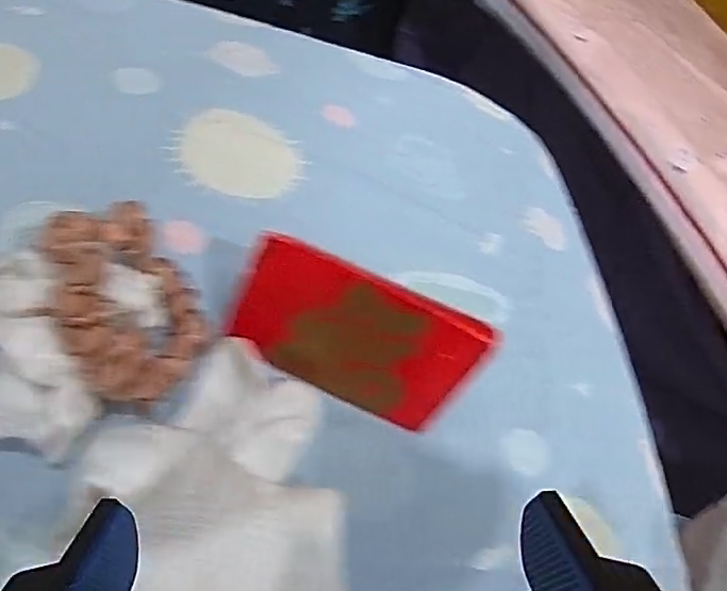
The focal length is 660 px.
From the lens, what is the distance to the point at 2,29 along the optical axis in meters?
0.296

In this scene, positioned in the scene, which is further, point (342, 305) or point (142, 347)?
point (342, 305)

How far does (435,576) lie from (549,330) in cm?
15.7

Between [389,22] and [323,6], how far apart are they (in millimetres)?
100

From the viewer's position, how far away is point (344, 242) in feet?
1.014

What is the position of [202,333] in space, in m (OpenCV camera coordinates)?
(-0.060, 0.014, 0.240)

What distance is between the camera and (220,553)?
0.196m

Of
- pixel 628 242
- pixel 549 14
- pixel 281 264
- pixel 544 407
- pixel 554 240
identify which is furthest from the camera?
pixel 628 242

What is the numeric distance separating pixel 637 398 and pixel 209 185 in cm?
25.4

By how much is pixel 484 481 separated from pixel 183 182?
0.187 m

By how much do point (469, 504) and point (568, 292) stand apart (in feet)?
0.532

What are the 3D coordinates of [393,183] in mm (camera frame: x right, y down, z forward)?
(16, -61, 352)

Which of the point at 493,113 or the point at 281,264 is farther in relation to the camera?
the point at 493,113

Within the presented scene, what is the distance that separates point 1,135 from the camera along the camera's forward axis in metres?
0.256

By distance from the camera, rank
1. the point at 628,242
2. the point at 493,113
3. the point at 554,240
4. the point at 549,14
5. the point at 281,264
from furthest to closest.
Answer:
the point at 628,242 → the point at 549,14 → the point at 493,113 → the point at 554,240 → the point at 281,264

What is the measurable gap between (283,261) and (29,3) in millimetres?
242

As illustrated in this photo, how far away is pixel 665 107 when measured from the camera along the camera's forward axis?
56.1 centimetres

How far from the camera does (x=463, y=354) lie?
24.3 cm

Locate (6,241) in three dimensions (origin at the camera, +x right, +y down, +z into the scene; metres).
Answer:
(-0.139, -0.023, 0.230)

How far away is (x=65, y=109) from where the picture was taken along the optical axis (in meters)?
0.282

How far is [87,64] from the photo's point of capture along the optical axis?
30.5 cm

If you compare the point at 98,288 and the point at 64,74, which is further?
the point at 64,74

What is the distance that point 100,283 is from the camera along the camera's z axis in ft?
0.642
